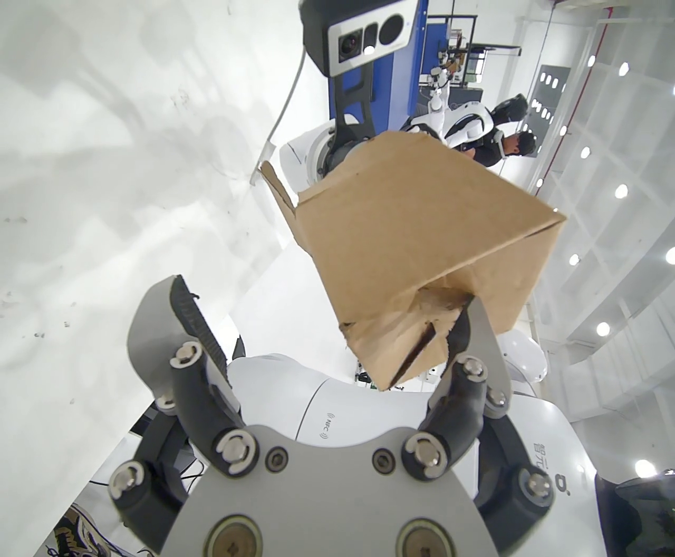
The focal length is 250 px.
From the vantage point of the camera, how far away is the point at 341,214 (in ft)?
0.39

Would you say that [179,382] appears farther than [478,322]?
No

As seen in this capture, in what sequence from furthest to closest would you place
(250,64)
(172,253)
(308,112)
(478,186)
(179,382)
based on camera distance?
(308,112), (250,64), (172,253), (478,186), (179,382)

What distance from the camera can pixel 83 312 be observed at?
0.22m

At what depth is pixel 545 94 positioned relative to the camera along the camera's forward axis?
5.02m

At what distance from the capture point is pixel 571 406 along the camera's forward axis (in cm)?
429.6

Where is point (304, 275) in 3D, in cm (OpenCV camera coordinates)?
(-24.7, -9.4, 259.1)

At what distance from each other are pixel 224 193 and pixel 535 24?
7.83 metres

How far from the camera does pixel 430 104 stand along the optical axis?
72.93 inches

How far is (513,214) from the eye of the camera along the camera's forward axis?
0.08 meters

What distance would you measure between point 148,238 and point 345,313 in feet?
0.88

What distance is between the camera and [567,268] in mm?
4889

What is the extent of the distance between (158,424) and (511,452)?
102 mm

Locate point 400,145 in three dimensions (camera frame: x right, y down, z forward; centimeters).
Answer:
(3.8, -7.2, 12.9)

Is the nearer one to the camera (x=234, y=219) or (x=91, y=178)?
(x=91, y=178)

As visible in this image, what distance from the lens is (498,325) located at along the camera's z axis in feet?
0.40

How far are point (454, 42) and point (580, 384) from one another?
6076mm

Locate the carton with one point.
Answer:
[422,238]
